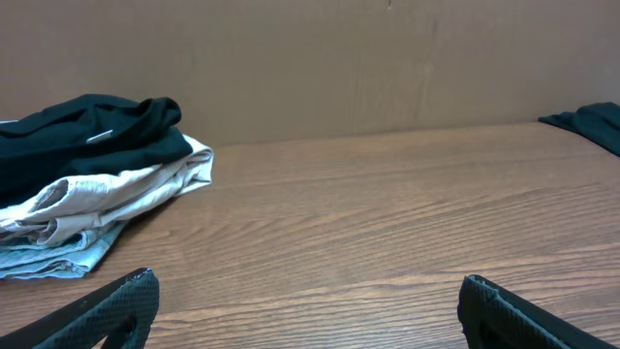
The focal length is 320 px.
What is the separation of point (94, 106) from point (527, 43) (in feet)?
2.551

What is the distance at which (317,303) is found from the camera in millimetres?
295

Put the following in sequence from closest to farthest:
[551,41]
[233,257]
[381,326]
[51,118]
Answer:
[381,326]
[233,257]
[51,118]
[551,41]

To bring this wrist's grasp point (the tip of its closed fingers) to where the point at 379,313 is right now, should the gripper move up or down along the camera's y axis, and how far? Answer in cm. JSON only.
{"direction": "down", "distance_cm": 9.2}

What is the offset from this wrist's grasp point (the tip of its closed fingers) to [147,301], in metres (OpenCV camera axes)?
(-0.046, 0.003, -0.005)

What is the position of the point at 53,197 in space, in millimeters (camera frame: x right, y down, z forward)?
(-228, 20, 276)

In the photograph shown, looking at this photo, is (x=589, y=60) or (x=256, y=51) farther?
(x=589, y=60)

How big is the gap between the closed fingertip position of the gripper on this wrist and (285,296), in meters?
0.224

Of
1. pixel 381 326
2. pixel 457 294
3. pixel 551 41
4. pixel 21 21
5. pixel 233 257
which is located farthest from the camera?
pixel 551 41

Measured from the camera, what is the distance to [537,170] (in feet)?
1.720

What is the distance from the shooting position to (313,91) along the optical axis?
586 mm

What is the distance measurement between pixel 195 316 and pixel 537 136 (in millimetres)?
723

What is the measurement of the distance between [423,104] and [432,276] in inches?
17.05

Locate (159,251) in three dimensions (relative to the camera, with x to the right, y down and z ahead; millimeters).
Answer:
(-171, 86, 354)

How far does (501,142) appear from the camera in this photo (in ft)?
2.039

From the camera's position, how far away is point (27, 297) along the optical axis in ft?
0.981

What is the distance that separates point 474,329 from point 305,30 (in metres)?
0.524

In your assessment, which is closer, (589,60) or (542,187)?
(542,187)

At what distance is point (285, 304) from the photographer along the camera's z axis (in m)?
0.294

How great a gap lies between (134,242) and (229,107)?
29.3 cm

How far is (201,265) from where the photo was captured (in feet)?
1.103

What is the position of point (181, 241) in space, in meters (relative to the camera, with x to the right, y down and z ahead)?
(-0.152, 0.078, 0.368)

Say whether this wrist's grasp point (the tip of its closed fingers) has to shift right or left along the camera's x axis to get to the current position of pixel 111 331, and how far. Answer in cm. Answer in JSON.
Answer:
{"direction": "left", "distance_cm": 4.7}

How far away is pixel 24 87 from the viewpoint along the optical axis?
487mm

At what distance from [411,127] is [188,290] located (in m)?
0.548

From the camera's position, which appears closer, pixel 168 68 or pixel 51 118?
pixel 51 118

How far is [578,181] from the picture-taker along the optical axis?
0.492 meters
